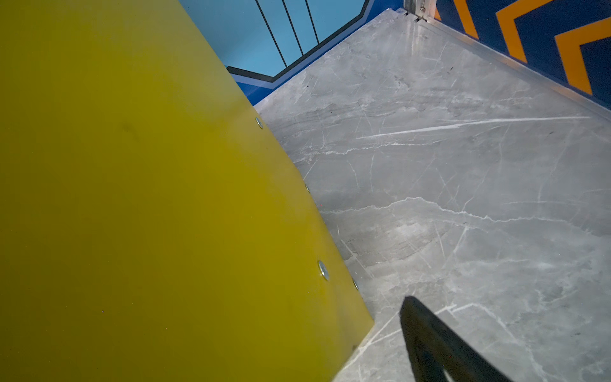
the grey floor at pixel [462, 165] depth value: 24.4 cm.
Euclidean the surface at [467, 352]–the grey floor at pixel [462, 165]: 23.7 cm.
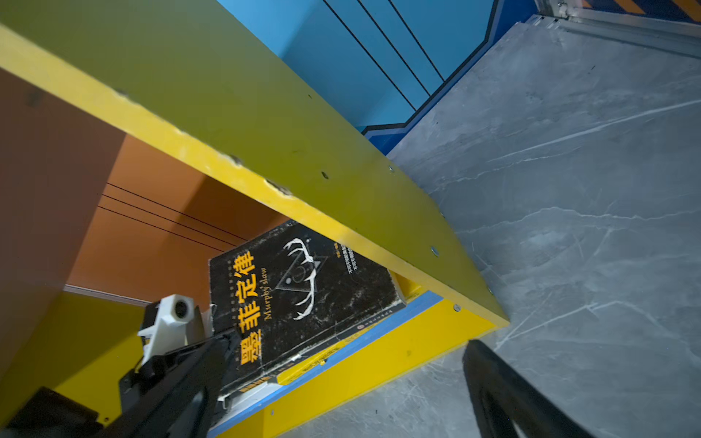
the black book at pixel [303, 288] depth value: 25.2 cm.
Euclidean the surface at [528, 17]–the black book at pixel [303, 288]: 59.1 cm.
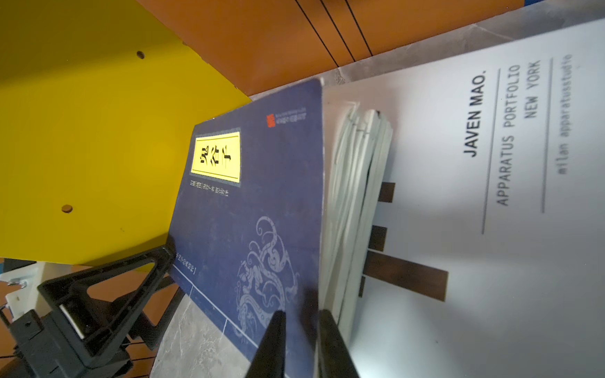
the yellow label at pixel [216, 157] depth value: 17.9 cm.
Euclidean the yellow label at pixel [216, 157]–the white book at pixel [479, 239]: 16.8 cm.
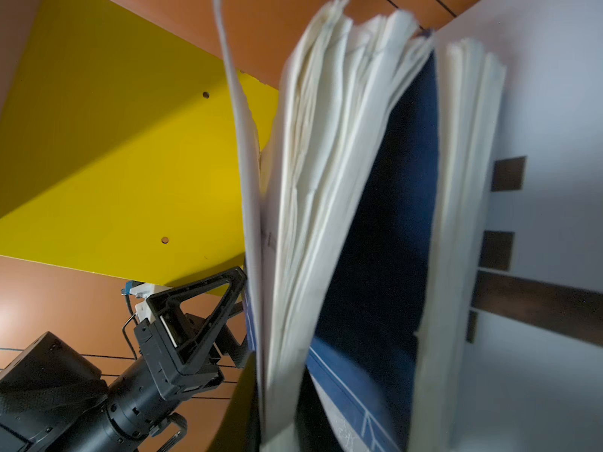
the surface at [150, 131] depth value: 20.0 cm.
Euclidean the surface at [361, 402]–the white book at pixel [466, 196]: 8.0 cm.
